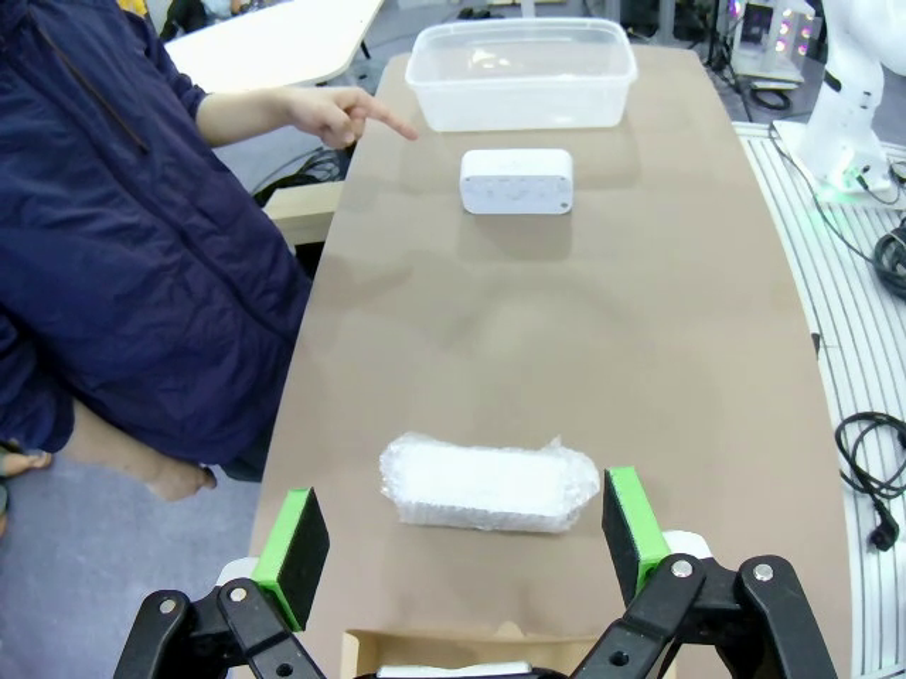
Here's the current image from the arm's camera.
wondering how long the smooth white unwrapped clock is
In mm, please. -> 134
